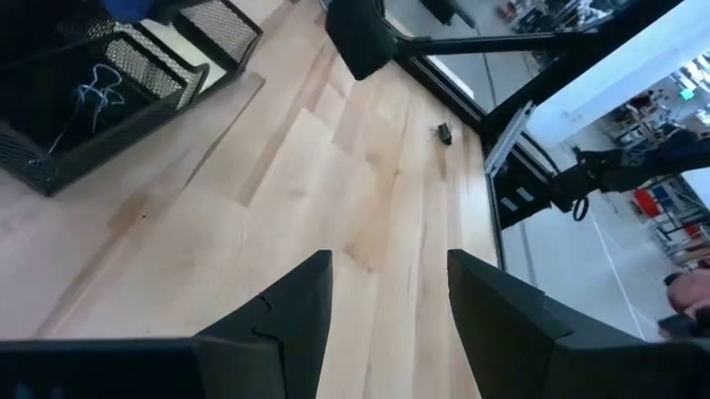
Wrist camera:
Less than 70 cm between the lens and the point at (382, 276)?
yes
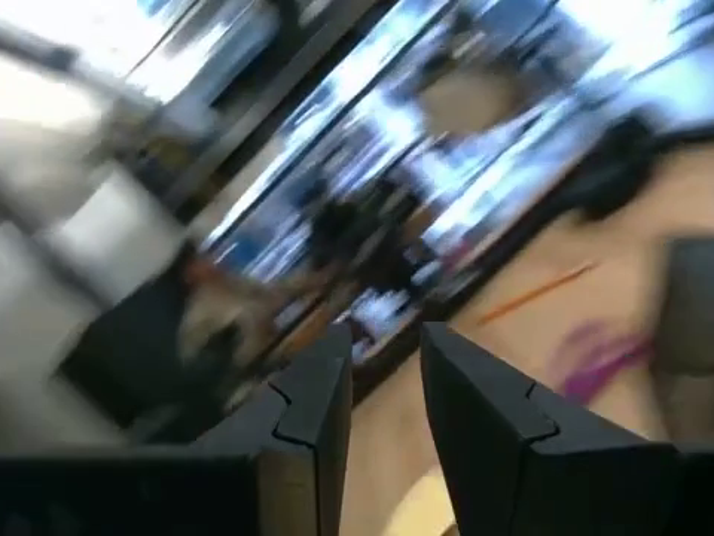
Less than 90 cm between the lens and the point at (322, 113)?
no
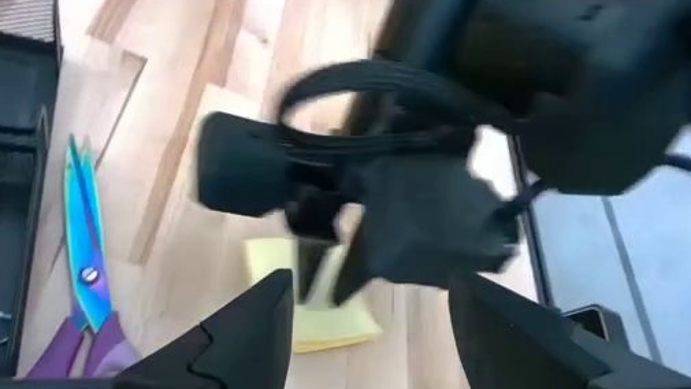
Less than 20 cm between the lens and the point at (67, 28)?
no
